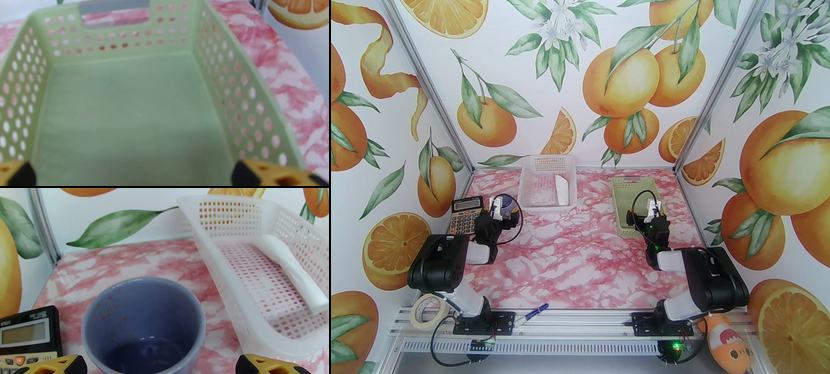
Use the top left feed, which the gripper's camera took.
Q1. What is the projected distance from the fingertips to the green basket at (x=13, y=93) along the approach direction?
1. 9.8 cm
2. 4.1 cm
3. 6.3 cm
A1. 1. 9.8 cm

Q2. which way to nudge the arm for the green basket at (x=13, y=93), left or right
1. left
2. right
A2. 1. left

